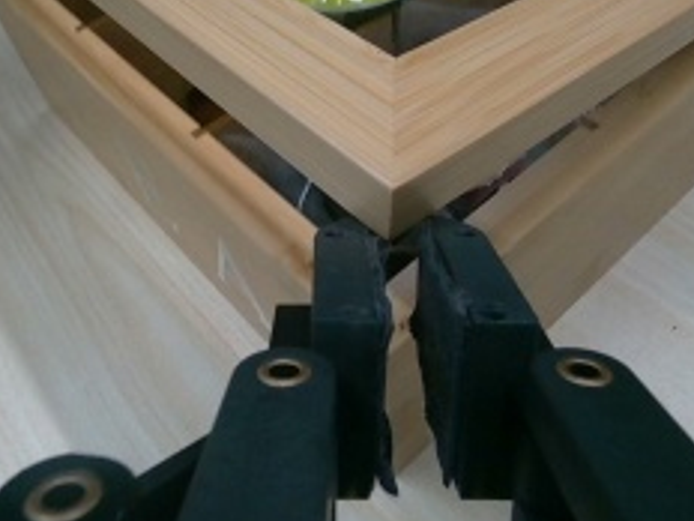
[request] What's the camera depth reading for the point at 366,366? A rough figure will do. Reply in plain English.
[reply] That's 73 mm.
[request] What's the camera depth reading for the lid at 393,121? A rough figure will do. Reply in plain English.
[reply] That's 89 mm.
[request] What's the camera depth reading for the point at 58,223? A rough figure will do. Reply in plain English.
[reply] That's 253 mm.
